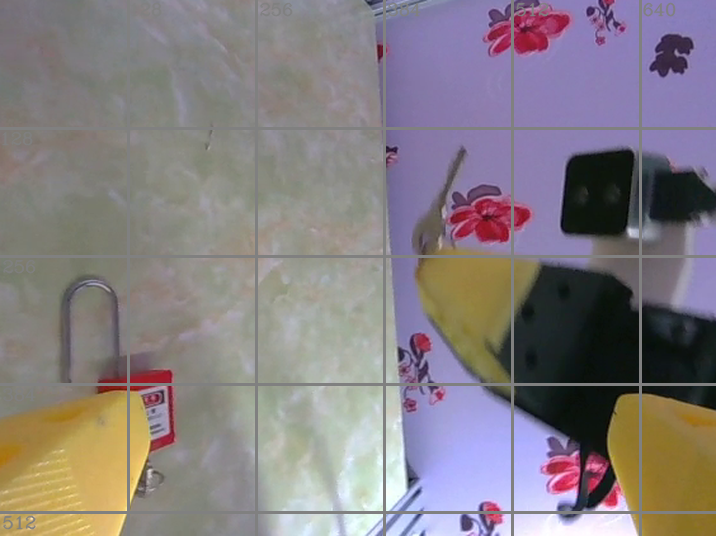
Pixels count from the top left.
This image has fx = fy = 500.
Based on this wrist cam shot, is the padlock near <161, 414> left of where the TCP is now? yes
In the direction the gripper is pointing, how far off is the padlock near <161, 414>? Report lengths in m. 0.138 metres
